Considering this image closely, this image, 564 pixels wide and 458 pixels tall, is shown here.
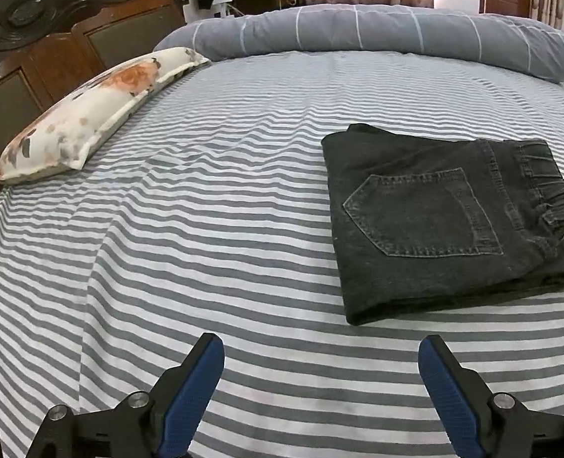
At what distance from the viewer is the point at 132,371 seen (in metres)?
0.210

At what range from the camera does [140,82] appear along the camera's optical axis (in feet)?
2.053

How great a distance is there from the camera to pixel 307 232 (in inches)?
11.30

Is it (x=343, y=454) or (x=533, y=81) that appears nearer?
(x=343, y=454)

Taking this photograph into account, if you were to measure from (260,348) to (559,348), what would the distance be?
0.250 meters

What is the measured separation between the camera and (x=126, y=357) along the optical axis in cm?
22.0

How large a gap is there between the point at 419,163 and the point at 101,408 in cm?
38.0

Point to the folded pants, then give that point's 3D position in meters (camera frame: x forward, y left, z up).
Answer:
(447,221), at (0.246, -0.147, 0.009)

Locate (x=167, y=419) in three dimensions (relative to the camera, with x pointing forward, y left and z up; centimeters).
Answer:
(6.4, 3.1, -4.8)

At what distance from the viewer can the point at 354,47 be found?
808 millimetres

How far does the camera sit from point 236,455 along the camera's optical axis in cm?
16.1

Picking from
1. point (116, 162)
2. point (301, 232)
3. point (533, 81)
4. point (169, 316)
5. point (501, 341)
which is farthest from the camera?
point (533, 81)

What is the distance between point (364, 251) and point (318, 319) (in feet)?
0.211

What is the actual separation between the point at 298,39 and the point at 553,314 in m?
0.950

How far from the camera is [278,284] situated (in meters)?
0.253

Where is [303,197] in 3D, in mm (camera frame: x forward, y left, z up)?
(323, -23, 33)

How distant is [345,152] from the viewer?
0.319m

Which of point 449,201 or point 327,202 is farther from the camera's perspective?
point 327,202
